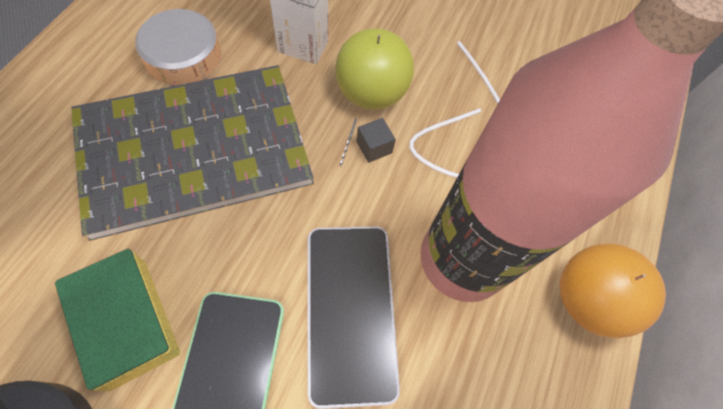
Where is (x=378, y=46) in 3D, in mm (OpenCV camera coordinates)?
(17, -155, 447)

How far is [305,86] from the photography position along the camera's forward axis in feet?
1.693

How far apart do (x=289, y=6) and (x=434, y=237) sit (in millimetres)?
278

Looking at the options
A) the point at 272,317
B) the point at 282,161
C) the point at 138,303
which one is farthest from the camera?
the point at 282,161

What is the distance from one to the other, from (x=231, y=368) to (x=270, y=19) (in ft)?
1.321

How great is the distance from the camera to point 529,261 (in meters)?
0.308

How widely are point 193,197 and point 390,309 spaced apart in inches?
8.44

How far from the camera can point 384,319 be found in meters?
0.406

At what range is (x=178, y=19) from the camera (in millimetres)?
499

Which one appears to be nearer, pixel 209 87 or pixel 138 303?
pixel 138 303

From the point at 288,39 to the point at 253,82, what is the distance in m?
0.063

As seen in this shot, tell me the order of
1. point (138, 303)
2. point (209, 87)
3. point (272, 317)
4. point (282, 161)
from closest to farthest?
1. point (138, 303)
2. point (272, 317)
3. point (282, 161)
4. point (209, 87)

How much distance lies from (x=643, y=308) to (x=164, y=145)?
0.456m

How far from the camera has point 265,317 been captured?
0.400 m

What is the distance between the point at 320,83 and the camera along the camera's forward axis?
1.703 ft

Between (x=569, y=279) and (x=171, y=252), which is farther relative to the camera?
(x=171, y=252)

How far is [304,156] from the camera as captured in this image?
463 millimetres

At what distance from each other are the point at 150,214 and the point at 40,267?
0.106 meters

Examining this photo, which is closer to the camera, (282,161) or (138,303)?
(138,303)

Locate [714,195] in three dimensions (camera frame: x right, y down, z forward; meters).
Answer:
(0.493, -0.013, 0.635)

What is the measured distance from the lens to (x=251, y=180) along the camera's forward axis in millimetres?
448

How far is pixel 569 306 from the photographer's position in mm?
396

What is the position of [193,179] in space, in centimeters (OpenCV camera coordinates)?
(-16.4, -2.5, 44.4)
